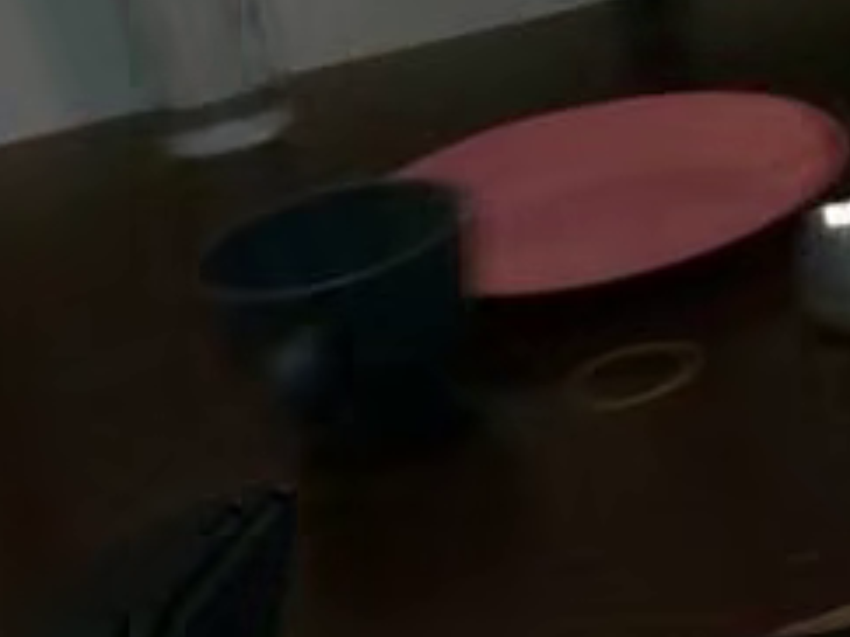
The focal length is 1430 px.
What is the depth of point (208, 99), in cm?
82.0
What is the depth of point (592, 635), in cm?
33.6
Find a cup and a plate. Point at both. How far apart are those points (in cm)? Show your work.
Cup: pixel (341, 295), depth ≈ 40.6 cm
Plate: pixel (683, 201), depth ≈ 58.3 cm
Difference across the image ≈ 12.0 cm
Depth difference = 58.3 - 40.6 = 17.7 cm
Total distance = √(difference across the image² + depth difference²) = √(12.0² + 17.7²) = 21.4 cm
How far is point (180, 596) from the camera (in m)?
0.09
